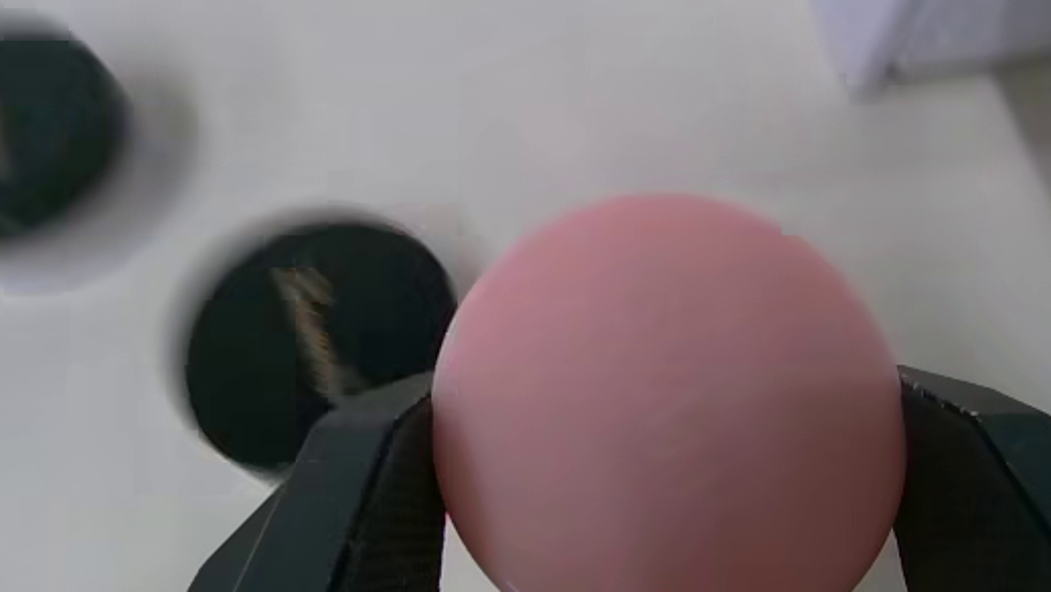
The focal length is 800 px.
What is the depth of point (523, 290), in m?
0.087
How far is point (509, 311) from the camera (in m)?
0.086
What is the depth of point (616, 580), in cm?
7.8
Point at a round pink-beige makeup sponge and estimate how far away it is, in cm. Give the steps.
Pixel: (671, 408)
Edges: (436, 430), (902, 430)
Span in the image = 902 − 436 = 466 px
True span ≈ 4.9 cm
Depth = focal length × true span / span in the image = 800 × 4.9 / 466 = 8.4 cm
